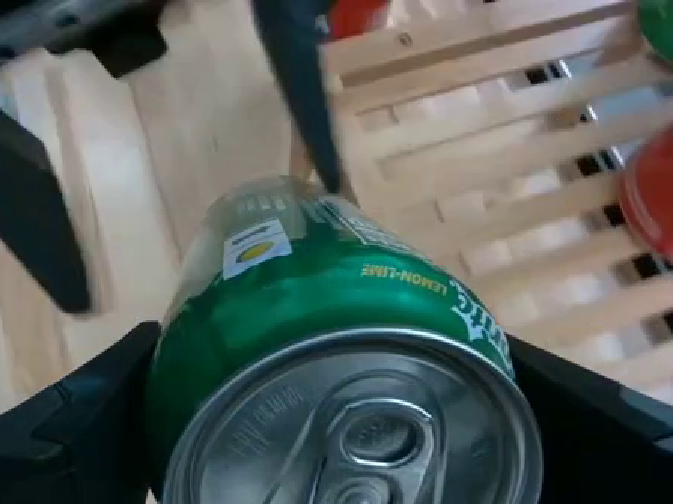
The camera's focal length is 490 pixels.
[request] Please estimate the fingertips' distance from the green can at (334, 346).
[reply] ~47 millimeters.
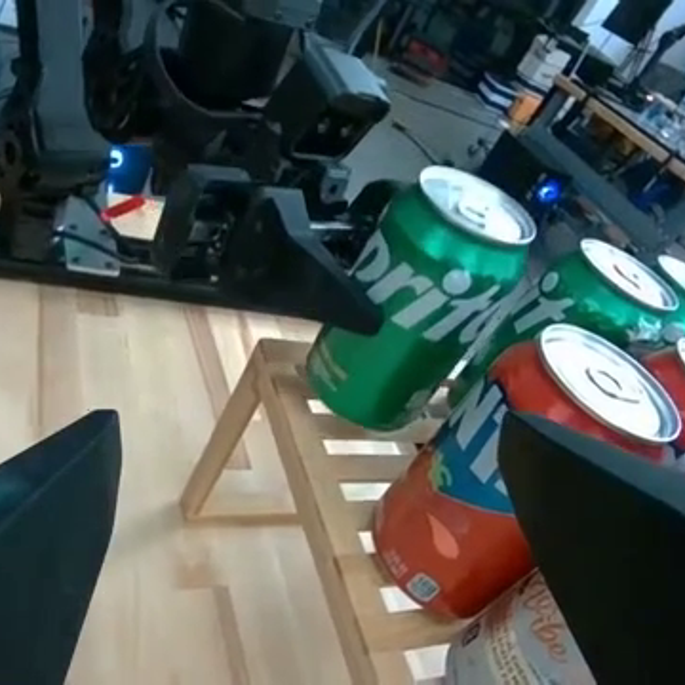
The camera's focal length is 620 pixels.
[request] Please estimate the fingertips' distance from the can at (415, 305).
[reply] ~163 millimeters.
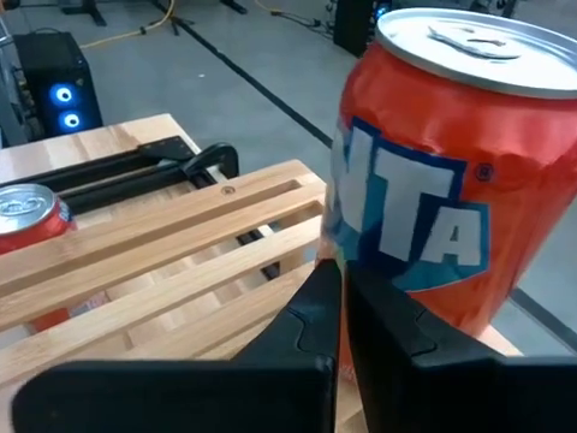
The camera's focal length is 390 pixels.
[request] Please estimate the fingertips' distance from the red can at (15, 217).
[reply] ~275 millimeters.
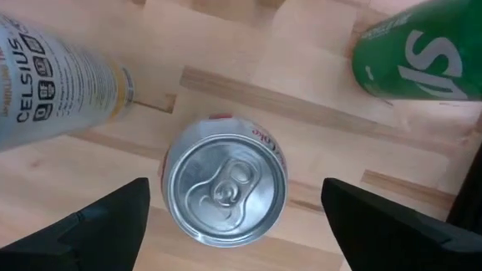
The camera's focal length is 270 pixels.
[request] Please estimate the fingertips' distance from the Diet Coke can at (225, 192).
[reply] ~15 millimeters.
